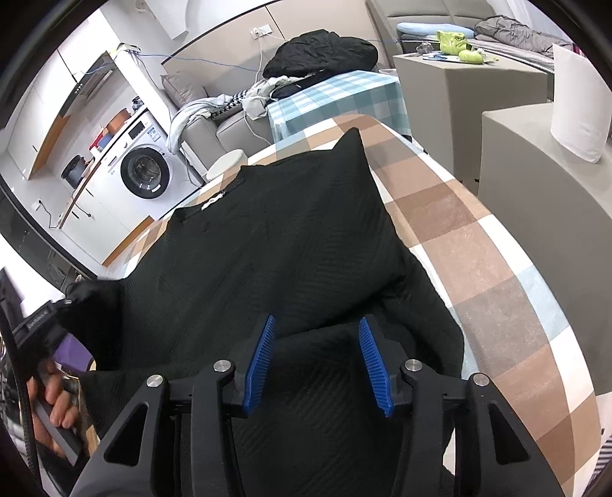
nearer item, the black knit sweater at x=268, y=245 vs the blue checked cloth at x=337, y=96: the black knit sweater
